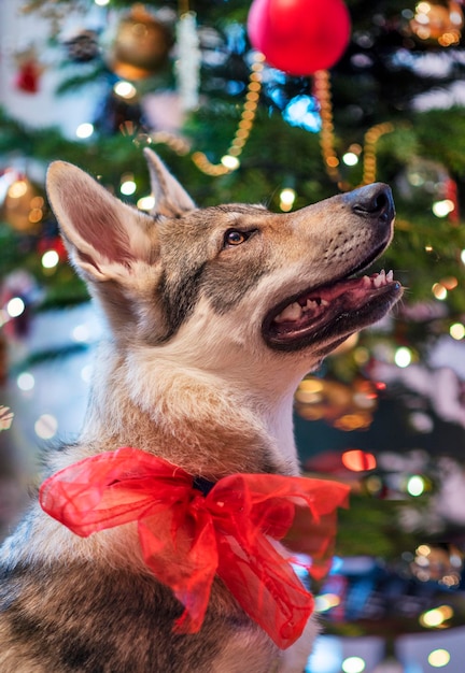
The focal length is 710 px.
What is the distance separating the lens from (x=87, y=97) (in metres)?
3.69

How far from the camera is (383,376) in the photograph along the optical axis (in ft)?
9.21

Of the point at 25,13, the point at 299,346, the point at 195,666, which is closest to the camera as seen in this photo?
the point at 195,666

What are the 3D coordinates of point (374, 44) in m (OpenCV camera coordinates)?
(0.44, -0.91, 2.21)

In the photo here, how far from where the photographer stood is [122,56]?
6.68 ft

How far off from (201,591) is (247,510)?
0.41ft

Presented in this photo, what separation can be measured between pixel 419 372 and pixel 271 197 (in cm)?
171

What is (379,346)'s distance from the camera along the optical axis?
2.56 metres

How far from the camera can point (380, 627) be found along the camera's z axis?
6.86ft

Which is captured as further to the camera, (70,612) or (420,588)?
(420,588)

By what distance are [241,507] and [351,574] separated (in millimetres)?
1715

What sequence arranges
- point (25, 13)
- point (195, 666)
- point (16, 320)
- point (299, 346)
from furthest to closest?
point (16, 320) > point (25, 13) > point (299, 346) > point (195, 666)

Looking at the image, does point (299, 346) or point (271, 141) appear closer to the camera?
point (299, 346)

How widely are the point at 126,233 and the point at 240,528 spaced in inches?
21.7

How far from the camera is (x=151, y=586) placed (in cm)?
97

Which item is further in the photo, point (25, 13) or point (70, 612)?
point (25, 13)

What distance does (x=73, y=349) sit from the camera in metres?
2.59

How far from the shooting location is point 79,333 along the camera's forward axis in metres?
3.29

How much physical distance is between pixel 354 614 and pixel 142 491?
142 centimetres

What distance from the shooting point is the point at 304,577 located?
54.1 inches

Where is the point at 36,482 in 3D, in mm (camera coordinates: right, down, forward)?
(-362, 269, 1305)

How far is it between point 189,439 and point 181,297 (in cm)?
25

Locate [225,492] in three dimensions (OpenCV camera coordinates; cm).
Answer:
(-1, 22, 100)
